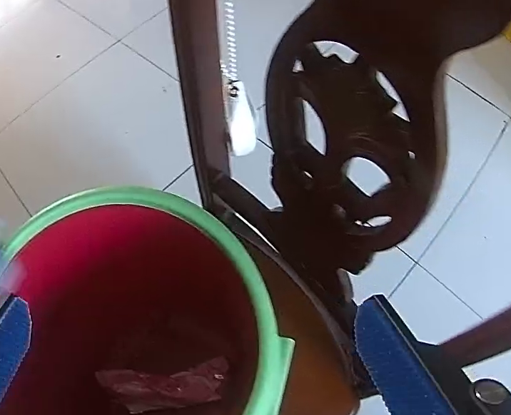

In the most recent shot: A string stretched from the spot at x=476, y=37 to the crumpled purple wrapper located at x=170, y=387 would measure 17.4 in.
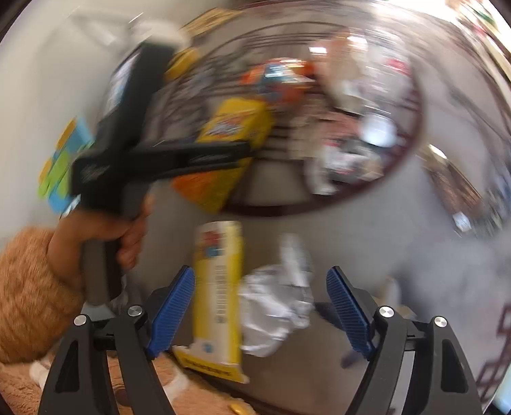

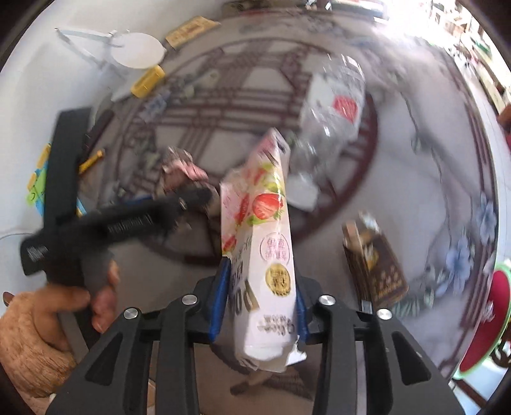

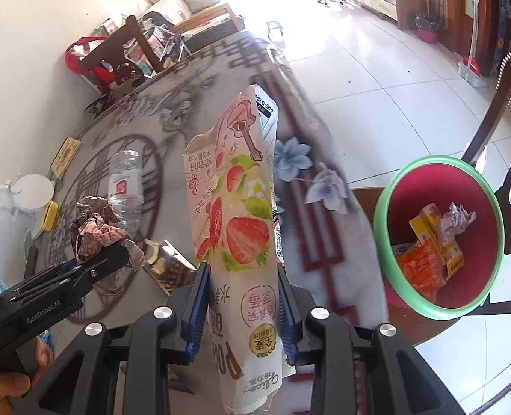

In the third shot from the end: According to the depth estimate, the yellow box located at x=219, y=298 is 5.7 in from the camera.
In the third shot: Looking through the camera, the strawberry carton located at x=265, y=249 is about 3.7 in away.
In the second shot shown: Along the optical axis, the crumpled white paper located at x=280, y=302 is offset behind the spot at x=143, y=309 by 2.8 in.
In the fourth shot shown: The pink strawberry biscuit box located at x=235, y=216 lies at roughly 4.0 in from the camera.
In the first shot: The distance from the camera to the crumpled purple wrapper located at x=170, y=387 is 18.0 in.
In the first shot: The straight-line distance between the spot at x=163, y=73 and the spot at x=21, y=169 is 21.4 in.
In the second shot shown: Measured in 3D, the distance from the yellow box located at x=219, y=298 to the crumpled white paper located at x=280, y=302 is 1.8 in.
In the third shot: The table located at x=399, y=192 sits 6.3 in from the camera.
